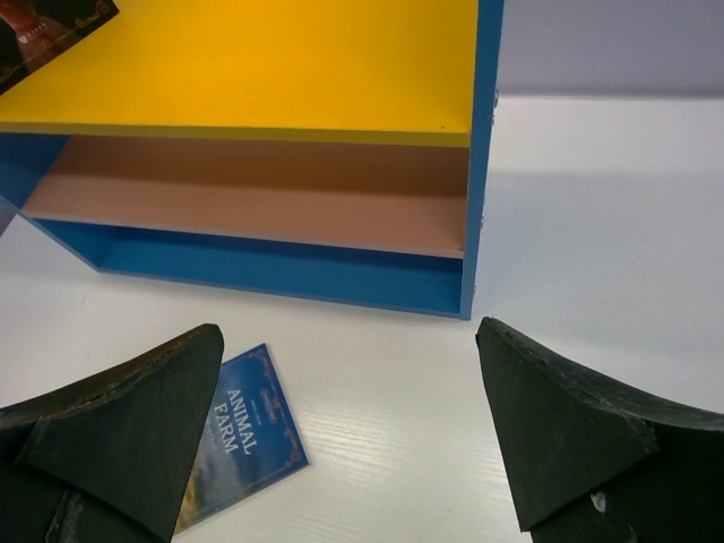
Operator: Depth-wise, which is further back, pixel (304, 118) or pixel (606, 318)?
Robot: Pixel (606, 318).
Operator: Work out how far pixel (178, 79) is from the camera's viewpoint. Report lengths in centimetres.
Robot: About 33.5 centimetres.
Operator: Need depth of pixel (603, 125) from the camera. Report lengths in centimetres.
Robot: About 59.7 centimetres.
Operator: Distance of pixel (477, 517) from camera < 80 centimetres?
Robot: Yes.
